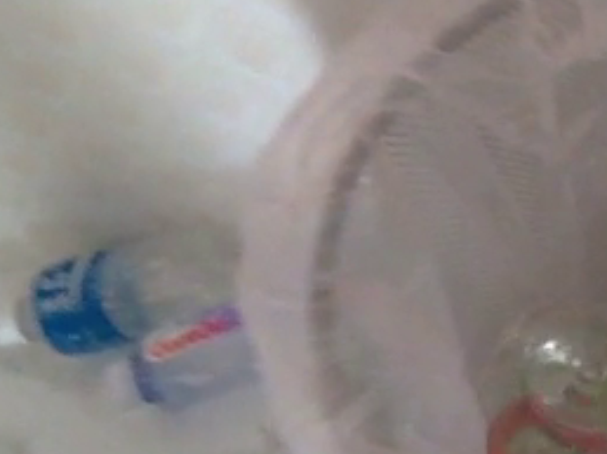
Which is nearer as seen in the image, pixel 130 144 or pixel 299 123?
pixel 299 123

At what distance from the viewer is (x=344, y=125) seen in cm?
30.8

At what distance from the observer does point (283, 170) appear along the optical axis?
1.010ft

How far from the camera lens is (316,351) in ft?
0.87

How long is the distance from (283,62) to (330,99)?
0.614ft

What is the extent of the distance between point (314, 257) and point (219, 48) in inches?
9.18

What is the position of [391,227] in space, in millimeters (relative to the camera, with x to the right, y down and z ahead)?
(29, 0, 299)

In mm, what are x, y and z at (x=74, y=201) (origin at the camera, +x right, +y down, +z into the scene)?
(-151, -18, 647)

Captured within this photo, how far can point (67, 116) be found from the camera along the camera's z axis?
1.850 ft

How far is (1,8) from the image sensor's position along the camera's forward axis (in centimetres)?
49.2

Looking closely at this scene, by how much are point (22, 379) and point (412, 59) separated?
17.96 inches

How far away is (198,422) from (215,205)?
13.8 cm

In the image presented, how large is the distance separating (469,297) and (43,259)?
459 millimetres

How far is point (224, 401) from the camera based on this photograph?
606mm

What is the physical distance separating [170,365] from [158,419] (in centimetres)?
5.9

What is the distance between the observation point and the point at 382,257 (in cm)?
29.0

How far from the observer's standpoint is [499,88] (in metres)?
0.33

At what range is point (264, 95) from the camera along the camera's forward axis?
52.0cm

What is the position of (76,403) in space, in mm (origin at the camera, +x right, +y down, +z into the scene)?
(-147, 116, 646)
